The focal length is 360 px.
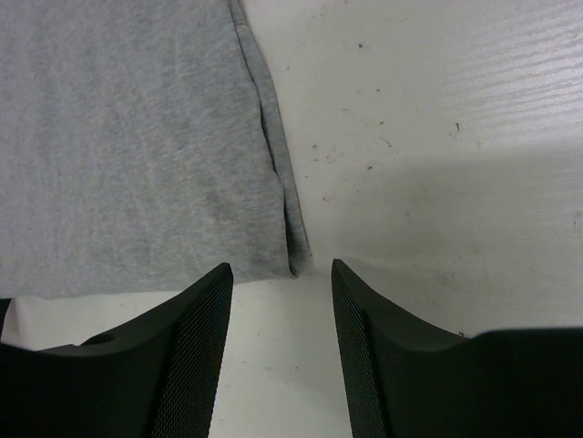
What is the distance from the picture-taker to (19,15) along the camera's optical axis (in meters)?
0.29

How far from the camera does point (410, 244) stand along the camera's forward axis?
0.14 metres

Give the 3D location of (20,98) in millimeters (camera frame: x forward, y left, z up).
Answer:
(318, 245, 111)

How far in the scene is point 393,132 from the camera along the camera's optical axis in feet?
0.45

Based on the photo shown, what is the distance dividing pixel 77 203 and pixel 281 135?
0.691ft

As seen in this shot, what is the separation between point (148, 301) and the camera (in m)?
0.25

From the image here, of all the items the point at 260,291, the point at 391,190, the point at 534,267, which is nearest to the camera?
the point at 534,267

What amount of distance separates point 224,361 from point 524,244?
175mm

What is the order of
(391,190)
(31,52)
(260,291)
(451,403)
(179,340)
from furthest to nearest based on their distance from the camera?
(31,52) → (260,291) → (391,190) → (179,340) → (451,403)

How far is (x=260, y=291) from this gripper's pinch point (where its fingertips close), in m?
0.05

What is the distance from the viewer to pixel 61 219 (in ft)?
1.02

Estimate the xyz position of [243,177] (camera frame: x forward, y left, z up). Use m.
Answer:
(0.183, 0.025, 0.023)

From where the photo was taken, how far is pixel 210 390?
0.358 feet

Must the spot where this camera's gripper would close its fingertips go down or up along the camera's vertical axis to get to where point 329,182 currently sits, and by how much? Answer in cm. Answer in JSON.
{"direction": "up", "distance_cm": 3.7}

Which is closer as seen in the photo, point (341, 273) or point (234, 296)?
point (341, 273)

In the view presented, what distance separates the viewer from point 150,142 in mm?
222

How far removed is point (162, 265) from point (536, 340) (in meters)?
0.23

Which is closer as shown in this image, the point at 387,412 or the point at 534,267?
the point at 387,412

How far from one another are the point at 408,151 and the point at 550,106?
0.04 m

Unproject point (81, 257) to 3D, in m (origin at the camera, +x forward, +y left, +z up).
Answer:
(0.299, 0.178, -0.030)

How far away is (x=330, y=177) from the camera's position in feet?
0.51

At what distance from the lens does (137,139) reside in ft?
0.75

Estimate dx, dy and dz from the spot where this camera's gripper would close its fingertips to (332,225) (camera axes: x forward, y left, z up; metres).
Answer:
(0.010, -0.023, 0.018)

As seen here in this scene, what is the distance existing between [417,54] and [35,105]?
1.056 feet

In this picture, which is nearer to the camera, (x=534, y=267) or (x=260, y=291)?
(x=534, y=267)

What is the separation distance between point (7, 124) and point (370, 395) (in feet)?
1.38

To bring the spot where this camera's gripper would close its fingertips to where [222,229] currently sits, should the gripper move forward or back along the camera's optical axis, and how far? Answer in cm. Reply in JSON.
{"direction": "forward", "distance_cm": 4.9}
